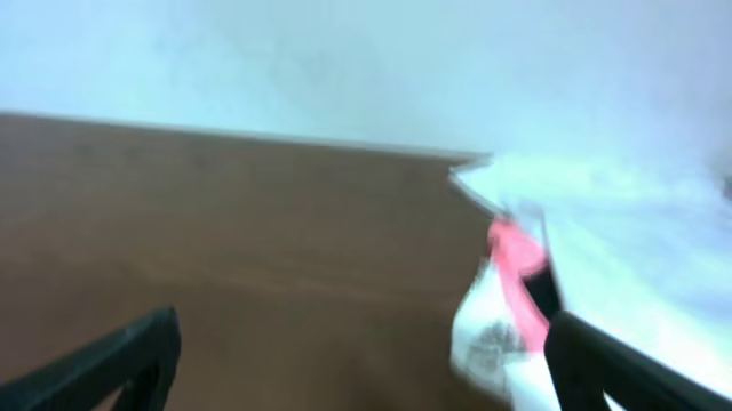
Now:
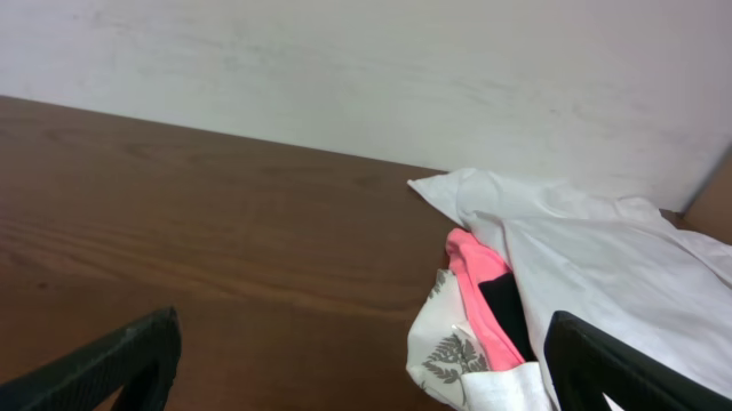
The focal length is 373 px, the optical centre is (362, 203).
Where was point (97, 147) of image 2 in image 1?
[168, 162]
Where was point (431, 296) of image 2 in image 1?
[472, 288]
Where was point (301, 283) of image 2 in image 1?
[354, 278]
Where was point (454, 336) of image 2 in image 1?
[494, 325]
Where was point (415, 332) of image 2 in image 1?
[458, 324]
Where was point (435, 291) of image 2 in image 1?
[476, 284]
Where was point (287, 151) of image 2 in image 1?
[332, 150]
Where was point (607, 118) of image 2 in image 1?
[655, 92]
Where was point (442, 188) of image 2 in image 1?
[482, 177]
